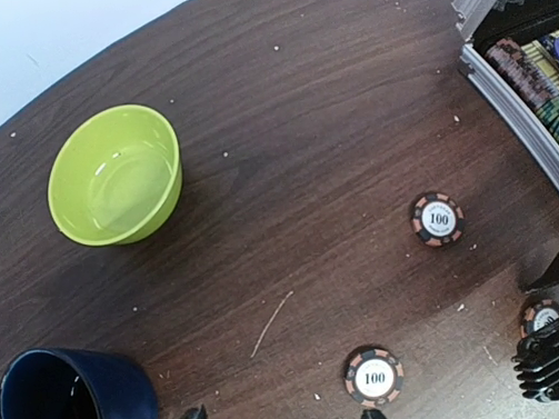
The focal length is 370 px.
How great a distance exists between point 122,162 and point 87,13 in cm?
19.1

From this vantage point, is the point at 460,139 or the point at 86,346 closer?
the point at 86,346

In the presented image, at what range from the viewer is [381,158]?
28.9 centimetres

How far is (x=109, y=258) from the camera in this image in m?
0.287

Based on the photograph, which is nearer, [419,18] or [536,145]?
[536,145]

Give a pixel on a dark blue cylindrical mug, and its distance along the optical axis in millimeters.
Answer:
[130,403], 202 millimeters

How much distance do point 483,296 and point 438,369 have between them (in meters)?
0.064

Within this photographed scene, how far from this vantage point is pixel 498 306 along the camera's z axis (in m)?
0.240

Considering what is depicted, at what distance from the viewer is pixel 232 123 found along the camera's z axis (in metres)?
0.315

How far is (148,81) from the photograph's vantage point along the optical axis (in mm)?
345

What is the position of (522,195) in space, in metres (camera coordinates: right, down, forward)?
(0.201, -0.015, 0.266)

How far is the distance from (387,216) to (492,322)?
11.5 cm

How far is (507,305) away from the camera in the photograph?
0.239m

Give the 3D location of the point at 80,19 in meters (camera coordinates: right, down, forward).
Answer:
(-0.214, -0.210, 0.334)

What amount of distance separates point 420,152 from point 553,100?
0.129m

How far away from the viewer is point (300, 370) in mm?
243

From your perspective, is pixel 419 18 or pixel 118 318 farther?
pixel 419 18

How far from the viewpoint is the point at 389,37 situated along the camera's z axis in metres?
0.332

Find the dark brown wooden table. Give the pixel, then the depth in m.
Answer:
(280, 168), 0.296 m
